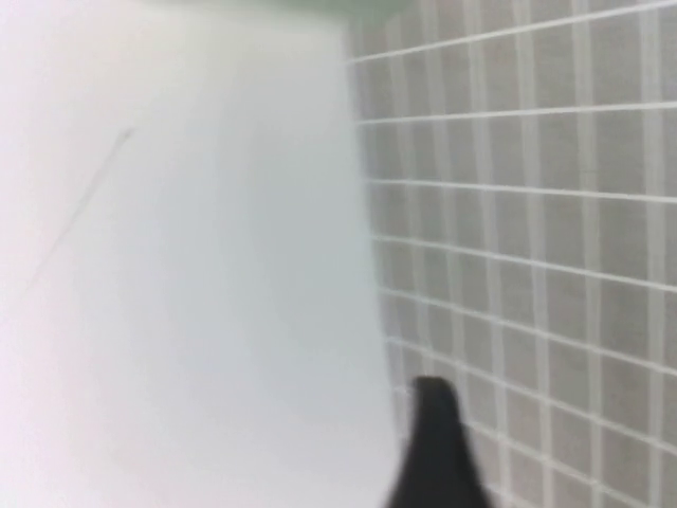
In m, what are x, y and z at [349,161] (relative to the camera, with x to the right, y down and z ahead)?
(0.013, -0.087, 0.548)

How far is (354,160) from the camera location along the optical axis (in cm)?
55.0

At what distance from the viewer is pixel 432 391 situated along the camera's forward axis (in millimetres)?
112

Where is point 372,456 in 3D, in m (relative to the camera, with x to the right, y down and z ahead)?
(0.035, 0.175, 0.578)

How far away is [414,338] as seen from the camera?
603 millimetres

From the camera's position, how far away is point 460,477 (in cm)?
8.1

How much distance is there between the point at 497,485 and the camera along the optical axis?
1.839 feet

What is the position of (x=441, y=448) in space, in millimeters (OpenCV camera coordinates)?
(15, 25, 88)

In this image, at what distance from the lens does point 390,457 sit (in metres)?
0.588

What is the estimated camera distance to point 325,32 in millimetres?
528

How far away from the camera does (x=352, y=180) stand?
1.807 feet

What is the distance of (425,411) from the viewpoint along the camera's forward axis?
101 mm
